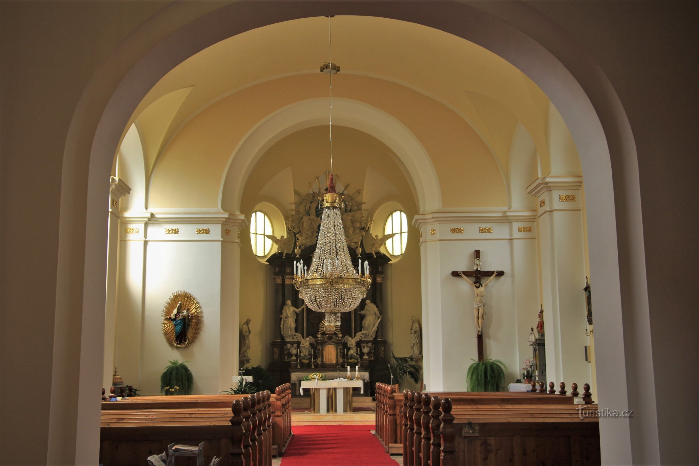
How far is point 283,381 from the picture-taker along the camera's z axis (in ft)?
54.4

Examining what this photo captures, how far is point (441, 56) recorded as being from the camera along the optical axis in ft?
36.5

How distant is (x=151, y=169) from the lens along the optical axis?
12508 millimetres

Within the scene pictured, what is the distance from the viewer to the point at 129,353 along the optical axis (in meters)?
12.1

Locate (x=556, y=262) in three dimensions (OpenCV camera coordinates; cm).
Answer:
(320, 45, 1012)

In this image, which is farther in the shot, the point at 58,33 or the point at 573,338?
the point at 573,338

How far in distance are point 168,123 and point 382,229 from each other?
7952mm

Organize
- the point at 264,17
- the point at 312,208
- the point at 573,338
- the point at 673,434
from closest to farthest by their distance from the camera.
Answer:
the point at 673,434 < the point at 264,17 < the point at 573,338 < the point at 312,208

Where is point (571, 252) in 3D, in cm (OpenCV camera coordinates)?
(345, 30, 1016)

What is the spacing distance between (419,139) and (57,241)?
10.0 m

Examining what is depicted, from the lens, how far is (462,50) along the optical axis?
10625mm

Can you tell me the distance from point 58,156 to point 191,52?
1144 millimetres

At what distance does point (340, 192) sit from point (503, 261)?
6.28 metres

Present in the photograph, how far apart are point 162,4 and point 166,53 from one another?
1.10 feet

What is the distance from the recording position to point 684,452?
3.48 m

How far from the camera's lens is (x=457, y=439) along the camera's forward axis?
5227 millimetres

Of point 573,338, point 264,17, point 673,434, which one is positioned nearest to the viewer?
point 673,434

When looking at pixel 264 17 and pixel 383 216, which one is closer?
pixel 264 17

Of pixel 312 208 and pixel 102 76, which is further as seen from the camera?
pixel 312 208

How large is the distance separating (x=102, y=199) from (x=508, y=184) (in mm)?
10071

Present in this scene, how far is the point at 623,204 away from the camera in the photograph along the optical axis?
3.76 m

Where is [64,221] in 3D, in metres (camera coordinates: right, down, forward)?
(-1.54, -0.06, 3.54)

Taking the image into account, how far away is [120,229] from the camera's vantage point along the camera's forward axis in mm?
12391
